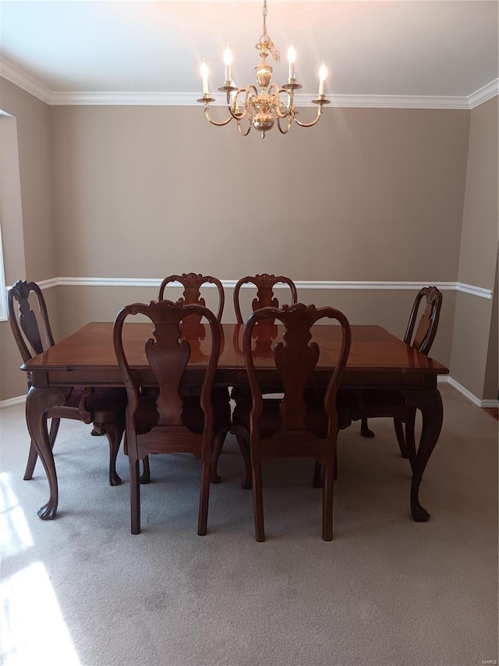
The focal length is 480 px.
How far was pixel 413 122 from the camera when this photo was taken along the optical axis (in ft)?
13.0

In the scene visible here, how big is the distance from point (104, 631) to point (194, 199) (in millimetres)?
3248

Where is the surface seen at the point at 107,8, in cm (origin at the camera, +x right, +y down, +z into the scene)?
(-71, -161, 241)

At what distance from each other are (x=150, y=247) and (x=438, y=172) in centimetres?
250

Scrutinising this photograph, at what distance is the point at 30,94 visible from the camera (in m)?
3.64

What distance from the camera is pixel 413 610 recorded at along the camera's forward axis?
170 cm

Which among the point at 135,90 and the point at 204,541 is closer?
the point at 204,541

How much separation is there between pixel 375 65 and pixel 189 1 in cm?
142

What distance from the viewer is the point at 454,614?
1.69m

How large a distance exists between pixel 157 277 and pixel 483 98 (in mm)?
2933

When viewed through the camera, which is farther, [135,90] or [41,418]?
[135,90]

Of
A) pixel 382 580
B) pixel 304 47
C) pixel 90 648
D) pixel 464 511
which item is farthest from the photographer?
pixel 304 47

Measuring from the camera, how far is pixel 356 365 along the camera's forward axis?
2.11 m

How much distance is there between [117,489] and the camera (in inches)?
97.5

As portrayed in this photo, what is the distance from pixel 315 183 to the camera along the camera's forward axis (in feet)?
13.3

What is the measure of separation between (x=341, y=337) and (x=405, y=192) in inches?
78.1

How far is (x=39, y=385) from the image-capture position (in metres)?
2.13

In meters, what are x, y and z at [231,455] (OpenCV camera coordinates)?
(-0.10, 0.72, 2.86)

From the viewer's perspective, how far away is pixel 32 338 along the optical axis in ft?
8.06

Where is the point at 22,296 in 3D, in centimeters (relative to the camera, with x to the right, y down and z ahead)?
(-114, -18, 242)

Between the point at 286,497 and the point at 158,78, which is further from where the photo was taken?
the point at 158,78

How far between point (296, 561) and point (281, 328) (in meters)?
1.37

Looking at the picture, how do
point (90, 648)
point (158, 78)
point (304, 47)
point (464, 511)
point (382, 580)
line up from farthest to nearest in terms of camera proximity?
point (158, 78) → point (304, 47) → point (464, 511) → point (382, 580) → point (90, 648)
